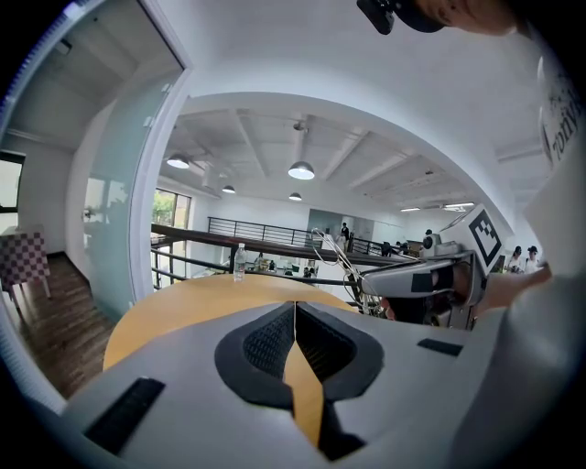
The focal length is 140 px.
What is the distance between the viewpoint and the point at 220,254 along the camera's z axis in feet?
15.656

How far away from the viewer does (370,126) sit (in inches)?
26.58

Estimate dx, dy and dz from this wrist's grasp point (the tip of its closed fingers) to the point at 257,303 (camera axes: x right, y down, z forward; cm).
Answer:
(-14.4, 22.1, 39.1)

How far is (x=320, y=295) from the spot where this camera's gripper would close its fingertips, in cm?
58.4

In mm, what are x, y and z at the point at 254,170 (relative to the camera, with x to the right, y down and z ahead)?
(-1139, -1869, 3816)

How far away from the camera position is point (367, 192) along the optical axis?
446.1 centimetres

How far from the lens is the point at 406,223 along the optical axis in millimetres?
4813

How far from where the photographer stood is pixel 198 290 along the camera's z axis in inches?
19.35

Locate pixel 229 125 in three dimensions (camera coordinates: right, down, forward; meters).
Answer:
(-1.125, -1.926, 1.972)

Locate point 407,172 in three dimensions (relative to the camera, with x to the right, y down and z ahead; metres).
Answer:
(2.807, -1.491, 2.632)

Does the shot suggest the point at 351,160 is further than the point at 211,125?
Yes

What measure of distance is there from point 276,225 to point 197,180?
2680mm

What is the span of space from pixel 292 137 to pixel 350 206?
312.2cm

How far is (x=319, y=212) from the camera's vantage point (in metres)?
4.630

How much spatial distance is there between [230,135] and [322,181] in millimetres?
3128

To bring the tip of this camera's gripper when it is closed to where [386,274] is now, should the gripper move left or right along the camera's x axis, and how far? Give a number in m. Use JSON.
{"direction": "right", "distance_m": 0.086}

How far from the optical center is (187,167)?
1.857 m

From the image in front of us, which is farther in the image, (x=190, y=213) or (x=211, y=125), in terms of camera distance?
(x=190, y=213)

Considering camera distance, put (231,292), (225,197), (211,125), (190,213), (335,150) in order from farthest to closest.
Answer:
(225,197), (190,213), (335,150), (211,125), (231,292)

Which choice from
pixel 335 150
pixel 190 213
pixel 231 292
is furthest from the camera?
pixel 190 213

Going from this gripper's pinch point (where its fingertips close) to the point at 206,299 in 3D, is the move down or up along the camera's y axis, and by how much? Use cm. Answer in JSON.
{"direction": "down", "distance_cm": 19.9}

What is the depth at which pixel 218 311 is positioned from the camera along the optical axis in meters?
0.406

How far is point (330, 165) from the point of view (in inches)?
133.29

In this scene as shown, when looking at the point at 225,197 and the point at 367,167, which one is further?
the point at 225,197

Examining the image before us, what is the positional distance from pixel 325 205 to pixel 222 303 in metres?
4.478

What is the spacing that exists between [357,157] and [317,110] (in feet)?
8.842

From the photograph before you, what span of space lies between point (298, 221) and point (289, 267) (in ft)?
5.272
